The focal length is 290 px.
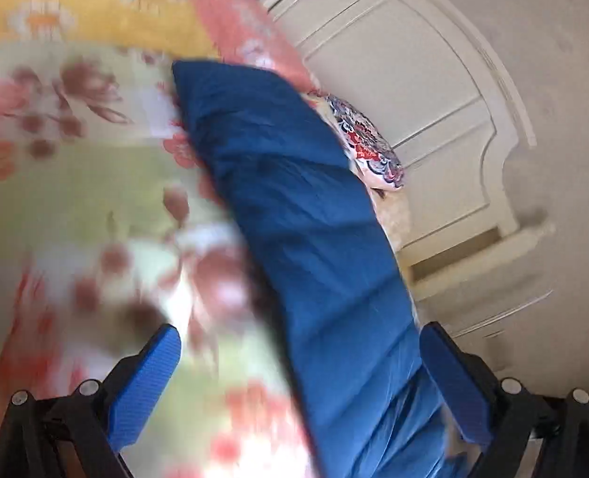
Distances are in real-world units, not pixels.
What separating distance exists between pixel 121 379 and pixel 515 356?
3.983 feet

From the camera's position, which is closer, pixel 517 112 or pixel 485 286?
pixel 517 112

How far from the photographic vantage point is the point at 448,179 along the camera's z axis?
849 mm

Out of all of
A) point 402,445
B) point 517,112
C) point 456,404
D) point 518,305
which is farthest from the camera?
point 518,305

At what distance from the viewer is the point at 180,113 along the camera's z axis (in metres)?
0.206

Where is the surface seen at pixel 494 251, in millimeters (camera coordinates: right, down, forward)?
(650, 39, 781)

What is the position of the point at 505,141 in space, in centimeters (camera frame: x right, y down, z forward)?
(67.7, -31.9, 71.8)

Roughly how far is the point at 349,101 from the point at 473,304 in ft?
2.849

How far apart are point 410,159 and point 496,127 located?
0.330m

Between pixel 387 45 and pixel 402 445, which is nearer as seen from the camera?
pixel 402 445

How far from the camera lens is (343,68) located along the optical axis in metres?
0.972

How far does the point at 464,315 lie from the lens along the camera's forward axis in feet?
2.926

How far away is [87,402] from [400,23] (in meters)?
1.226

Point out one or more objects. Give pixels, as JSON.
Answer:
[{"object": "jacket", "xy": [324, 265]}]

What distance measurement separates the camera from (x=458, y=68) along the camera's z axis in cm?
74.6

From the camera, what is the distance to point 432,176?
2.873ft

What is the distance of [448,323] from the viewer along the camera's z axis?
3.021ft

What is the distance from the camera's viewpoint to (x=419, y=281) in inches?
37.19
